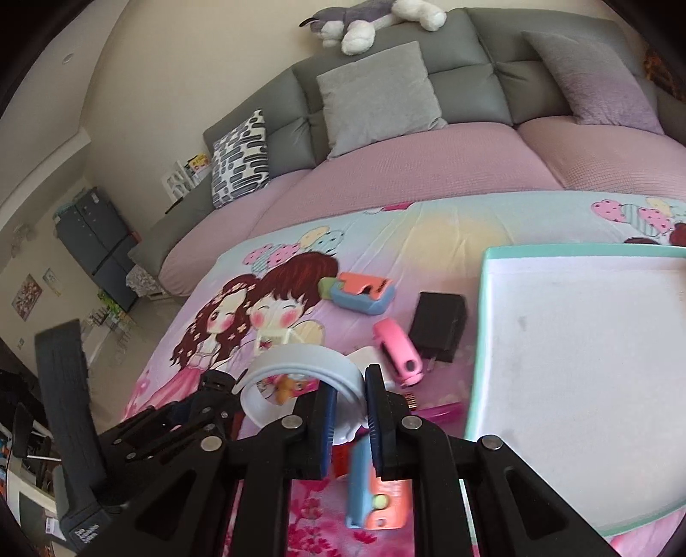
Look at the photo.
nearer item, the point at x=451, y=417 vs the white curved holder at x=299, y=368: white curved holder at x=299, y=368
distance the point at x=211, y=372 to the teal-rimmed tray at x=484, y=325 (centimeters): 21
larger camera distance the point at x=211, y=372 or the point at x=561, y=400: point at x=211, y=372
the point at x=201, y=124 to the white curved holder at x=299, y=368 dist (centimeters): 195
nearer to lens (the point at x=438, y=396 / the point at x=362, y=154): point at x=438, y=396
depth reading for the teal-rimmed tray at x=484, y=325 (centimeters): 17
